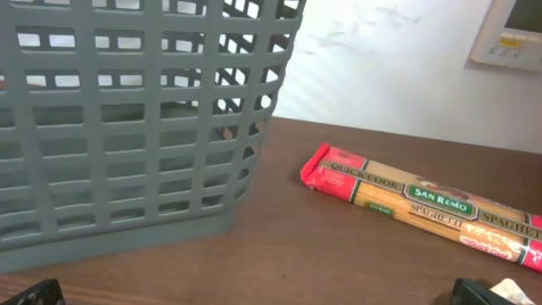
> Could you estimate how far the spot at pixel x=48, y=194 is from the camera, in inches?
9.5 inches.
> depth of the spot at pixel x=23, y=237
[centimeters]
25.7 centimeters.
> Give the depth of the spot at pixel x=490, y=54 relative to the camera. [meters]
0.582 meters.
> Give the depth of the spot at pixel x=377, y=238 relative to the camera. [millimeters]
392 millimeters.
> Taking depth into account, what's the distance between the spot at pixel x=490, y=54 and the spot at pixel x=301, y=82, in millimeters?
294 millimeters.
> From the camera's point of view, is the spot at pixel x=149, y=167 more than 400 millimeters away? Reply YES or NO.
NO.
